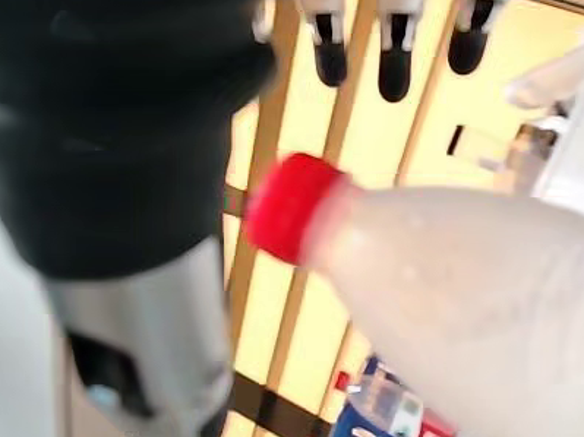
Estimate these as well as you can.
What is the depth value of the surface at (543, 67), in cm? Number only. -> 53.6
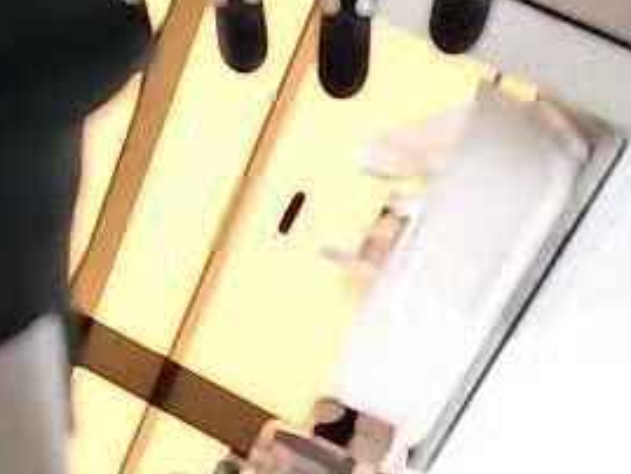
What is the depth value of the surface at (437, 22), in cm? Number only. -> 17.1
